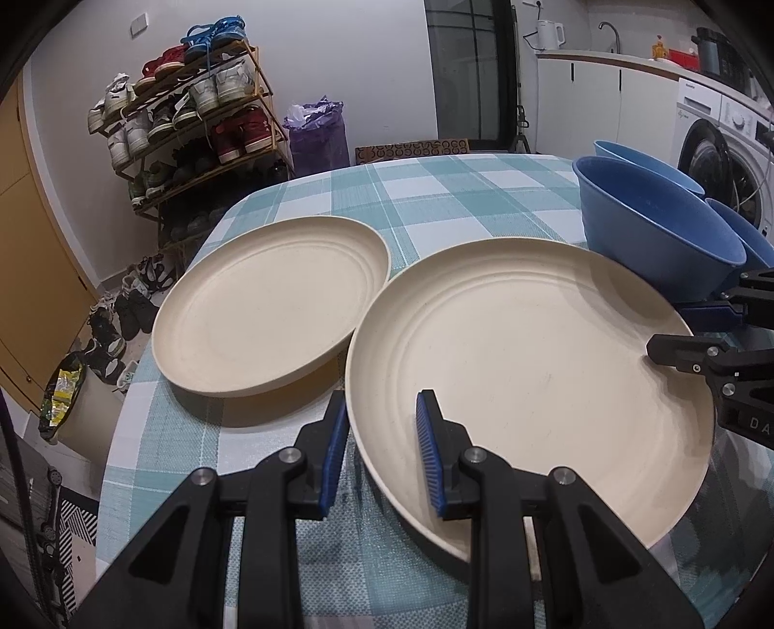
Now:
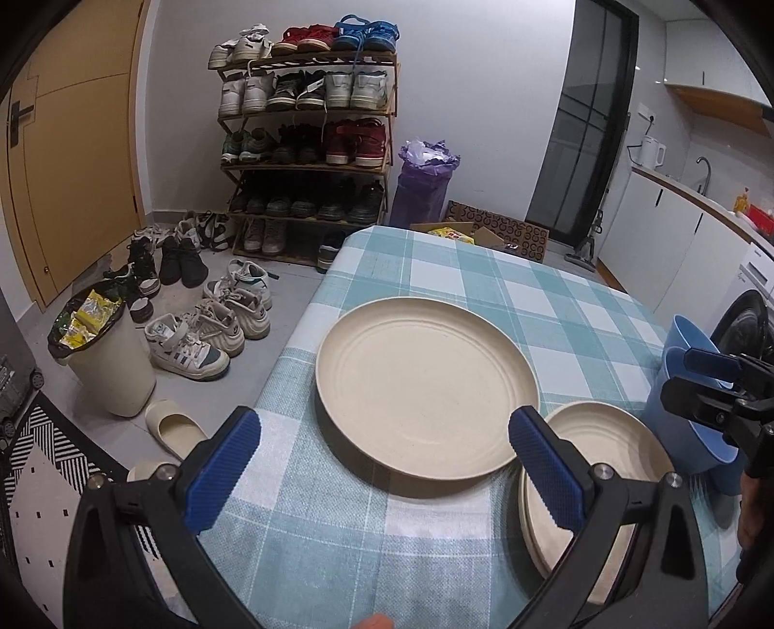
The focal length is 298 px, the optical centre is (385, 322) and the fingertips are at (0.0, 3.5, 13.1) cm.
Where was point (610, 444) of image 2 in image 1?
[537, 291]
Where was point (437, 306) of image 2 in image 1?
[281, 227]
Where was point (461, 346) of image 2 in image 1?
[314, 253]
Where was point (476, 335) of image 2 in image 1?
[328, 236]
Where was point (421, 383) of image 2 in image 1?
[264, 304]
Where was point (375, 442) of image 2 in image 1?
[208, 378]
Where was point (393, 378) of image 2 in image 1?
[236, 311]
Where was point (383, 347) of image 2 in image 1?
[230, 288]
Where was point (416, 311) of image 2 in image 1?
[263, 242]
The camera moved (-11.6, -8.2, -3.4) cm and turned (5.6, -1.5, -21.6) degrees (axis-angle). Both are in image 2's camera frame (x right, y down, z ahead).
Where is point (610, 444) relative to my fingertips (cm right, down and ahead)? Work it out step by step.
Same point in image 1: (537, 291)
Lens distortion: too large to triangulate
Depth by eye ≈ 21.5 cm
Right of the camera ≈ 22.6 cm
Down from the camera ≈ 12.2 cm
From the fingertips = (right, down, depth) - fingertips = (22.6, 12.2, 21.5) - (0.0, 3.5, 13.1) = (22.6, 8.7, 8.4) cm
Between the fingers? no
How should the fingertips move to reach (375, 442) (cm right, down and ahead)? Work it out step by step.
Same point in image 1: (208, 378)
Lens distortion: too large to triangulate
Depth by eye ≈ 20.8 cm
Right of the camera ≈ -0.7 cm
Down from the camera ≈ 9.0 cm
From the fingertips = (right, down, depth) - fingertips = (-0.7, 9.0, 20.8) - (0.0, 3.5, 13.1) = (-0.7, 5.5, 7.7) cm
Between the fingers? no
